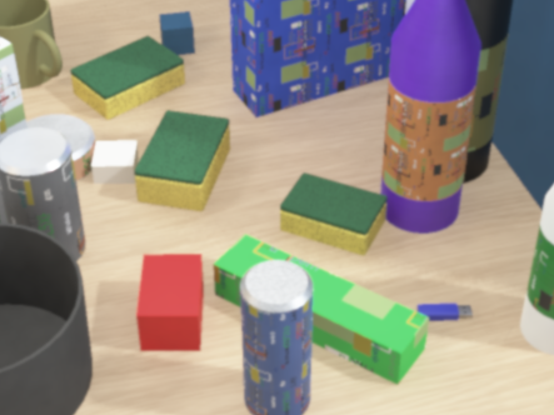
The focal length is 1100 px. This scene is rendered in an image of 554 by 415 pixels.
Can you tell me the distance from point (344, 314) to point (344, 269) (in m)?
0.101

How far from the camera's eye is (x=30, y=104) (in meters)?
1.198

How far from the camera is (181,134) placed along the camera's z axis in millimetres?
1089

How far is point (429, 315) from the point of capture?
0.946 metres

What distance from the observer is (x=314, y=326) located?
918mm

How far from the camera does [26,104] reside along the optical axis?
119.8 cm

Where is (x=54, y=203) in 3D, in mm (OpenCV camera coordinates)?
(-192, -4, 944)

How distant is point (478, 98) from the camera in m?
1.026

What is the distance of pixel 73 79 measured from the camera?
1.194 m

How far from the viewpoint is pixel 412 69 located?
0.926 m

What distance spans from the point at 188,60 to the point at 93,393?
49.1 cm

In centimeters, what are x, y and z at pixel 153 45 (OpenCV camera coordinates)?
(-13.9, -18.1, 122.6)

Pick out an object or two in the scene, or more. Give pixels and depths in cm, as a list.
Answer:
- box (338, 313): 90.5 cm
- plug (445, 311): 94.7 cm
- block (114, 161): 108.4 cm
- mug (26, 38): 118.2 cm

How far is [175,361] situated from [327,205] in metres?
0.210
